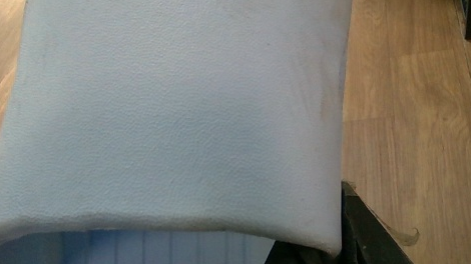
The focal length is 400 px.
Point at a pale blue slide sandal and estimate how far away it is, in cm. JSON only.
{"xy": [185, 85], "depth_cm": 7.3}
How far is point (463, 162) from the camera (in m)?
0.57
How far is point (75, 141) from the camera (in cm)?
7.0
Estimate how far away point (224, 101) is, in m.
0.07
